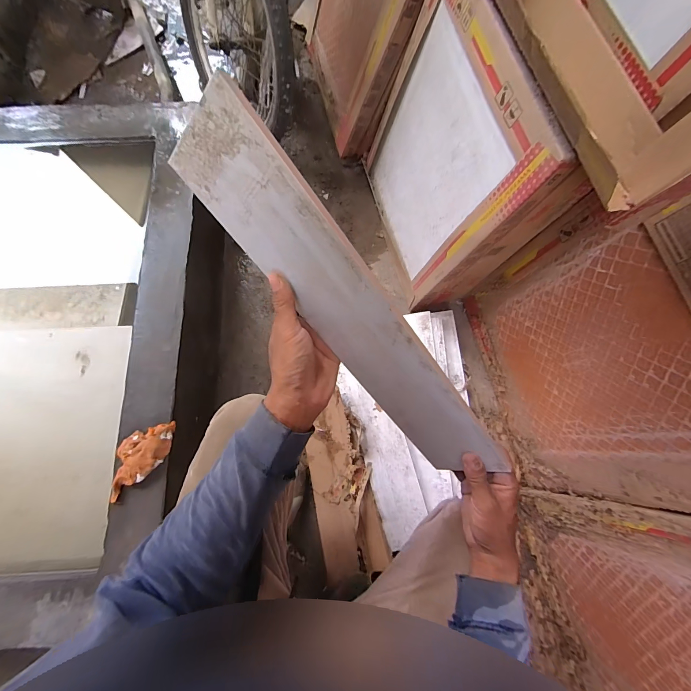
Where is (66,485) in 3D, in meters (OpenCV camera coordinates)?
(-0.635, 0.319, 0.746)

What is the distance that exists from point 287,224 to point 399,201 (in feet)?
2.25

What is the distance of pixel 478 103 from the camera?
1.900 ft

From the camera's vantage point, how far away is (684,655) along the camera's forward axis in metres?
0.52

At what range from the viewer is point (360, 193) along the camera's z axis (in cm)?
103.4

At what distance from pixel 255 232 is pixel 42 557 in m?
0.88

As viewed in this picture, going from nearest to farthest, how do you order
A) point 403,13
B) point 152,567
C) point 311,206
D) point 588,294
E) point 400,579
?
point 311,206, point 152,567, point 400,579, point 588,294, point 403,13

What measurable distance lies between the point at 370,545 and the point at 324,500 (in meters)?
0.15

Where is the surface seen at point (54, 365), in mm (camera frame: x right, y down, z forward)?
(-654, 44, 737)

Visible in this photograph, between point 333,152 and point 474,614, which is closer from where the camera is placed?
point 474,614

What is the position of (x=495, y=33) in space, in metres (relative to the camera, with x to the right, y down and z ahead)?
(0.241, -0.502, 0.527)

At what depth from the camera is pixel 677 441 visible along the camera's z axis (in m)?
0.49

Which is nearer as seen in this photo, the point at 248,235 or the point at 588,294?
the point at 248,235

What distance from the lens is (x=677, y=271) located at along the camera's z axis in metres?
0.45

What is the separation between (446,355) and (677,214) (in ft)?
1.64

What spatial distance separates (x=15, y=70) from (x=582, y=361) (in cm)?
204.9

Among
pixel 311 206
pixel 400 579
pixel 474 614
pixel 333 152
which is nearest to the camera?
pixel 311 206

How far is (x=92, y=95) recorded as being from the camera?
1.18 meters

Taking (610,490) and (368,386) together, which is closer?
(368,386)

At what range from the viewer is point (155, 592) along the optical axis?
0.29 m

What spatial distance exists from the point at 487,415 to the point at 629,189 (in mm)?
571

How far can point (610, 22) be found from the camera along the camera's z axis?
45.0cm

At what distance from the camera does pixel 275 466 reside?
1.067 feet
